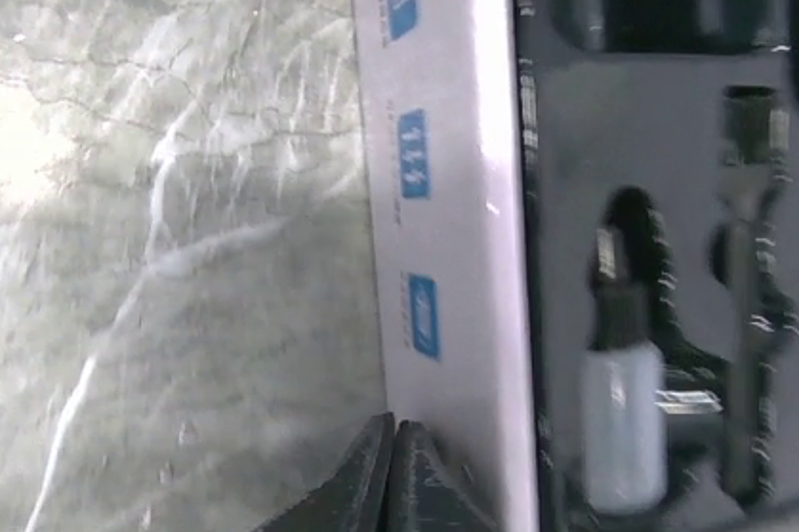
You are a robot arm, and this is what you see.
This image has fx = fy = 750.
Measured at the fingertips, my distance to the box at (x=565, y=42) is 78 mm.
